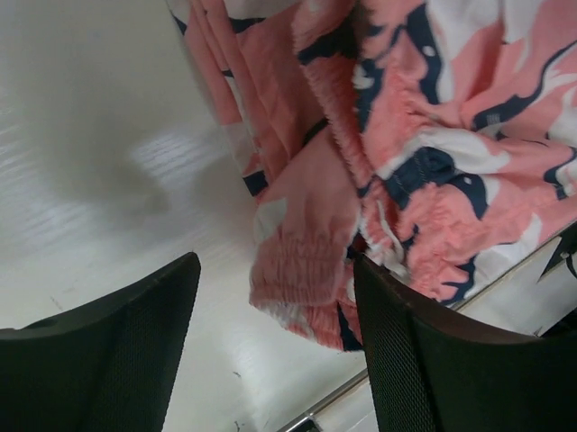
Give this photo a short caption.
Gripper over crumpled pink patterned fabric
Work out how far the point at (406, 135) is from the surface at (428, 276). Report lengths in m.
0.087 m.
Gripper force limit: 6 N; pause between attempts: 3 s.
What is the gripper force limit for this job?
6 N
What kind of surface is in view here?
It is a smooth, pale surface, white or light grey.
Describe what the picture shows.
Two dark gripper fingers reach toward a crumpled piece of pink fabric with dark blue markings, lying on a pale surface.
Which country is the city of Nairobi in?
Kenya
